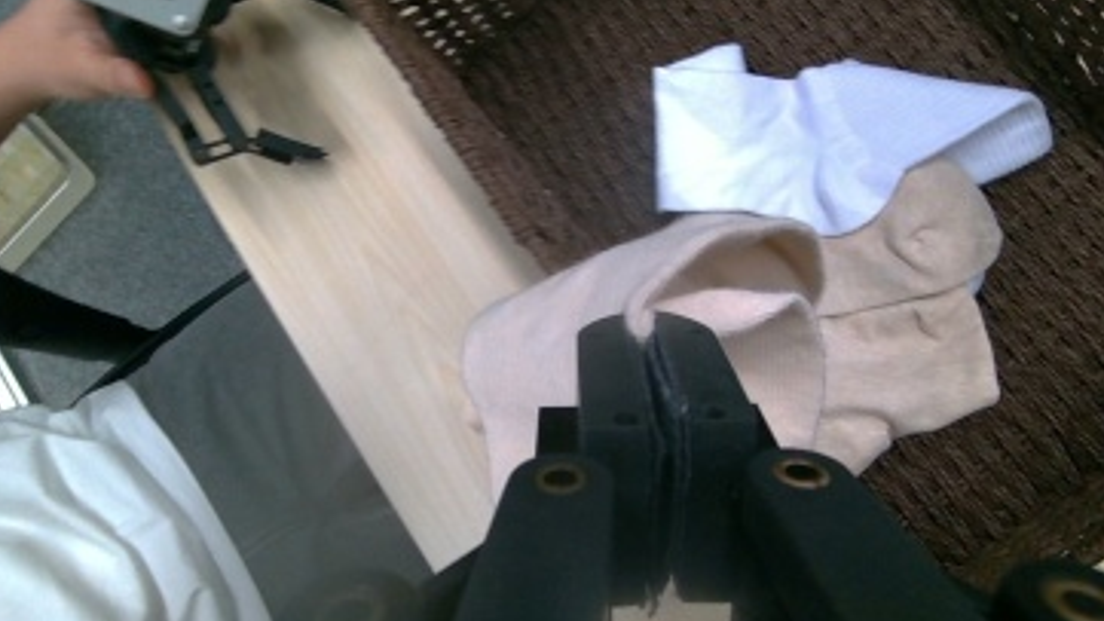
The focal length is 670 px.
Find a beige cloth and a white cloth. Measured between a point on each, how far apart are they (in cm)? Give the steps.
Beige cloth: pixel (845, 319), depth: about 31.7 cm
White cloth: pixel (793, 148), depth: about 33.6 cm
Difference across the image: about 8.9 cm
Depth difference = 33.6 - 31.7 = 1.9 cm
Distance = sqrt(difference across the image^2 + depth difference^2) = sqrt(8.9^2 + 1.9^2) = 9.1 cm
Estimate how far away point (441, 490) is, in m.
0.383
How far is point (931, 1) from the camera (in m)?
0.341
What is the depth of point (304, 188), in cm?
41.5
